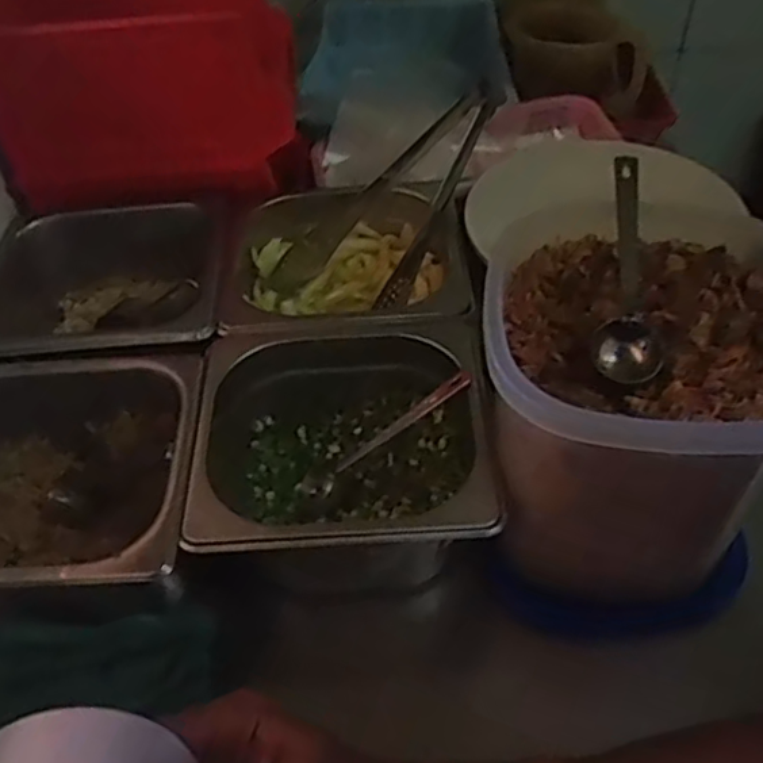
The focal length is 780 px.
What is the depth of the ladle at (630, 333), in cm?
42.6
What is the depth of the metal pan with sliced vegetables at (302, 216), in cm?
58.3
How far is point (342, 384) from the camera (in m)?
0.44
